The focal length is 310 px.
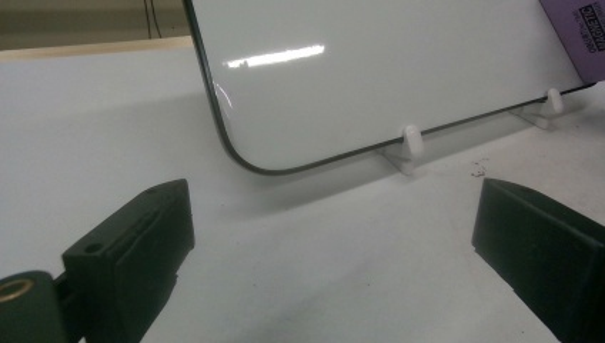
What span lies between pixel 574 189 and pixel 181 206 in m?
0.28

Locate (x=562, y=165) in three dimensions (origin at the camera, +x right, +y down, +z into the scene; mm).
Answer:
(213, -6, 251)

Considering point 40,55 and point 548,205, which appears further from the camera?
point 40,55

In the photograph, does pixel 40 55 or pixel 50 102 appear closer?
pixel 50 102

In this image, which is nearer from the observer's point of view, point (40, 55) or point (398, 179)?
point (398, 179)

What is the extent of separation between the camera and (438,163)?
239 mm

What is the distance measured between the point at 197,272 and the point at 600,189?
290 mm

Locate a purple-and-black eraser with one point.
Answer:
[578, 35]

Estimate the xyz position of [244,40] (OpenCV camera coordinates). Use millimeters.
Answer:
(-32, -72, 171)

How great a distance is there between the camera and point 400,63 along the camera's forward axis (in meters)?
0.21

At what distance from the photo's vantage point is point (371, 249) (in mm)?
177

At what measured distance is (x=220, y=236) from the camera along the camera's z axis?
176 mm

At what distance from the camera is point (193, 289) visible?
152 millimetres

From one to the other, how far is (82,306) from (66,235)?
14.3 centimetres

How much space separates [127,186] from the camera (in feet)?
0.65

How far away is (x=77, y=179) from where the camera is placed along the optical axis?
199 millimetres

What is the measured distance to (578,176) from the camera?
241 millimetres

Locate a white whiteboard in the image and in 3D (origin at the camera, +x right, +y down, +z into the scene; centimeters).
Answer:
(371, 65), at (4.5, -7.0, 20.2)
